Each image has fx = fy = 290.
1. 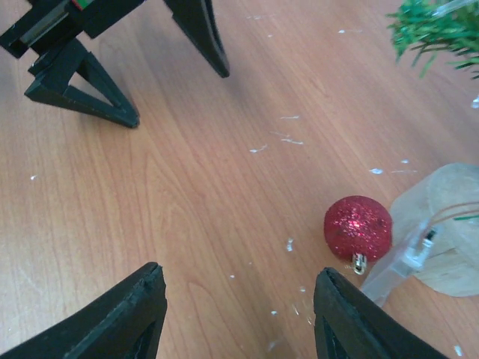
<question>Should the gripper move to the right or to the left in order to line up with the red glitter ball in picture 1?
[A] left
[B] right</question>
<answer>B</answer>
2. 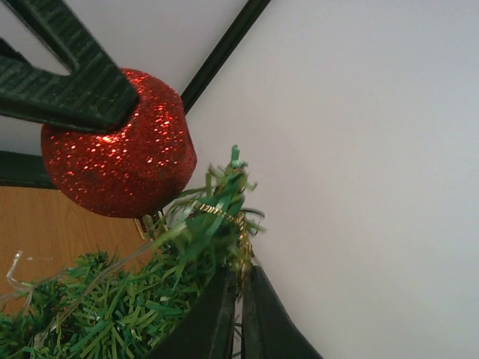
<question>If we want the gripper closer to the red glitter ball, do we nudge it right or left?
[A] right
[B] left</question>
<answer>B</answer>
